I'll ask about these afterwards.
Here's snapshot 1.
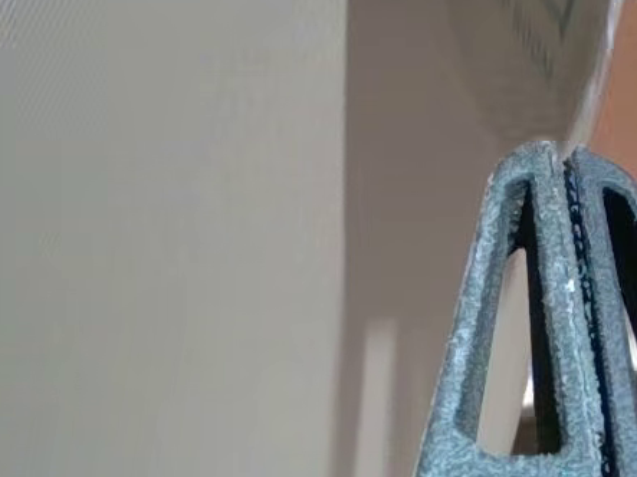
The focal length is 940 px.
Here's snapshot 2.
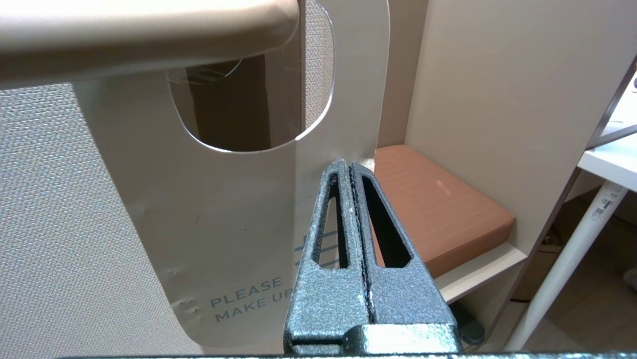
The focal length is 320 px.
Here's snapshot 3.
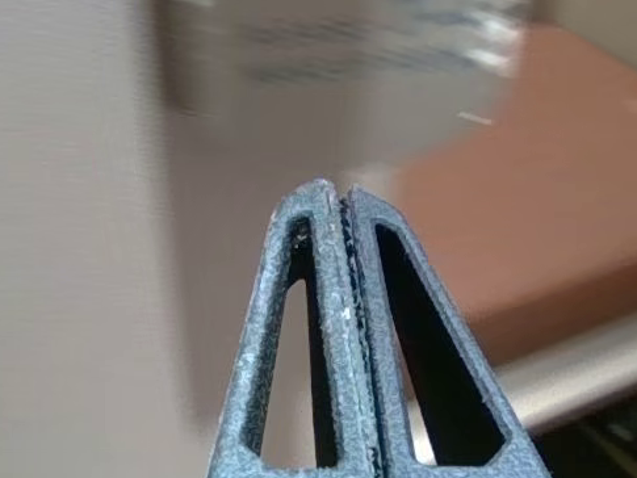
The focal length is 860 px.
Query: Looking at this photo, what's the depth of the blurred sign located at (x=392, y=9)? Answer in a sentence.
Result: From the viewpoint of this photo, the blurred sign located at (x=392, y=9) is 228 mm away.
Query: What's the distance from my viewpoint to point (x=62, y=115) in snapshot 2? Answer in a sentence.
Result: Point (x=62, y=115) in snapshot 2 is at a depth of 129 mm.
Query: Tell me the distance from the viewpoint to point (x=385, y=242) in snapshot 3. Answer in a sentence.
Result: In camera coordinates, point (x=385, y=242) in snapshot 3 has a depth of 115 mm.
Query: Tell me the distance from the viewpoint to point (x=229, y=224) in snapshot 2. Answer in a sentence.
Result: The camera sees point (x=229, y=224) in snapshot 2 at a depth of 125 mm.
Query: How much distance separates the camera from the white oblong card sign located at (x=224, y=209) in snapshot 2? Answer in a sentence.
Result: The image puts the white oblong card sign located at (x=224, y=209) in snapshot 2 at a depth of 121 mm.
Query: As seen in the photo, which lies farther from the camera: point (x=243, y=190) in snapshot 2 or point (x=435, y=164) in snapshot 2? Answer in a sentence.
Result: Comparing point (x=243, y=190) in snapshot 2 with point (x=435, y=164) in snapshot 2, the object at greater depth is point (x=435, y=164) in snapshot 2.
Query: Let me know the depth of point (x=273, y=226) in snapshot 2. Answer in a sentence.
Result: The distance between the camera and point (x=273, y=226) in snapshot 2 comes out to 135 mm.
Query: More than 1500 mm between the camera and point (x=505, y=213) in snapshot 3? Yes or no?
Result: no
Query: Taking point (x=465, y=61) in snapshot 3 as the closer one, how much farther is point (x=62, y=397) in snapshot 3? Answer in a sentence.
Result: Compared with point (x=465, y=61) in snapshot 3, point (x=62, y=397) in snapshot 3 is farther from the lens by 88 mm.
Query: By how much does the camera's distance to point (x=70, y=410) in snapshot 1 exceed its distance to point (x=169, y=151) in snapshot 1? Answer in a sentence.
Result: The range offset of point (x=70, y=410) in snapshot 1 beyond point (x=169, y=151) in snapshot 1 is 62 mm.
